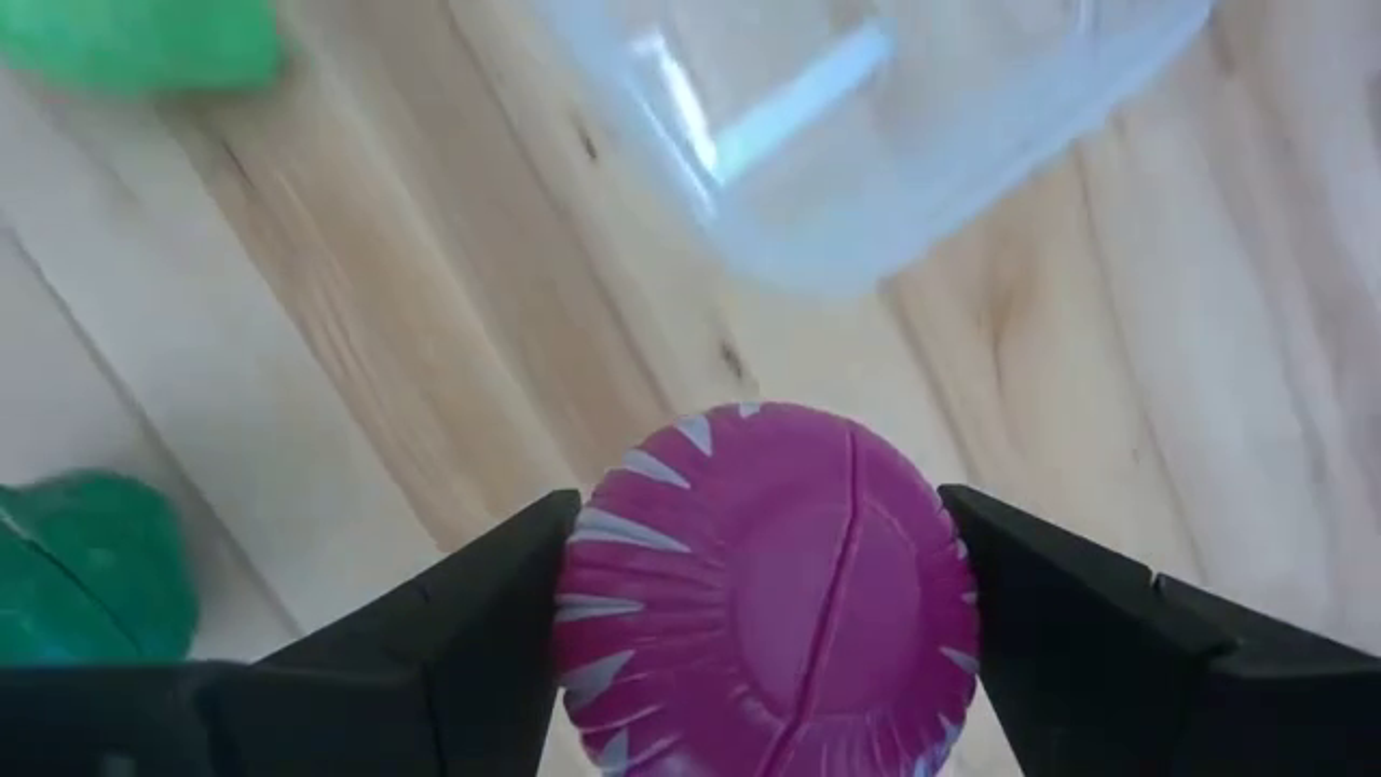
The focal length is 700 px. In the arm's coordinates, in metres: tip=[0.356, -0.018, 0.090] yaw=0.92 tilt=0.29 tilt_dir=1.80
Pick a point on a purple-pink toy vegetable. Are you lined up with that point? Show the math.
Purple-pink toy vegetable: at (760, 581)
Where the gripper would land: (761, 511)
Offset right in the picture ~ -0.009 m
Offset up in the picture ~ 0.002 m
Picture right, in the arm's axes = (cos(yaw), sin(yaw)) = (cos(0.92), sin(0.92)) = (0.606, 0.796)
Picture up, in the arm's axes = (-sin(yaw), cos(yaw)) = (-0.796, 0.606)
Move = offset right * picture right + offset up * picture up = -0.009 * (0.606, 0.796) + 0.002 * (-0.796, 0.606) = (-0.007, -0.006) m
Target = tip + move = (0.356, -0.018) + (-0.007, -0.006) = (0.349, -0.024) m
Distance to move = sqrt((-0.007)**2 + (-0.006)**2) = 0.009 m
Lined up (within 0.02 m)? 0.009 < 0.02, so yes
